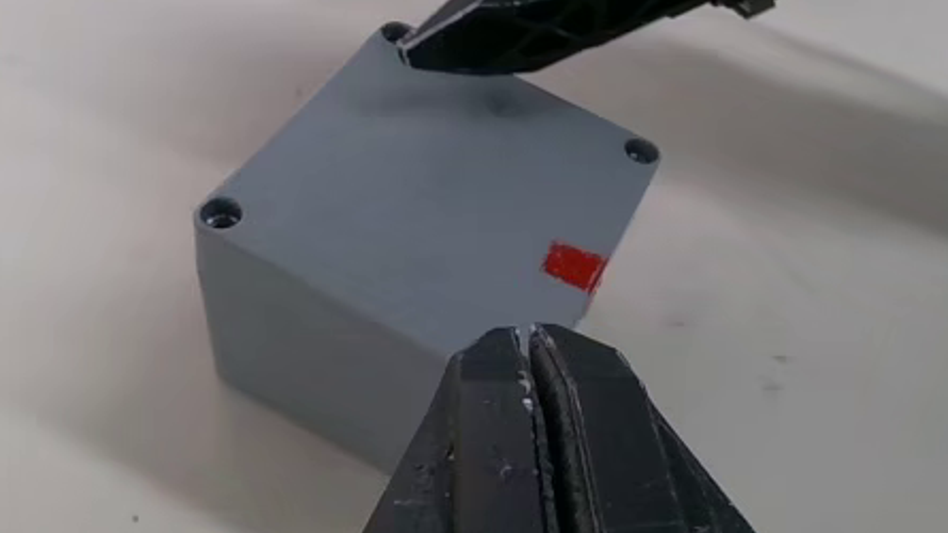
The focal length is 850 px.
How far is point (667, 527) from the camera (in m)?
0.062
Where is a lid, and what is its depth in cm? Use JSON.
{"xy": [448, 184], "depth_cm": 16.5}
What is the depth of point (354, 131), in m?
0.169
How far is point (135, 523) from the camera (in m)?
0.172
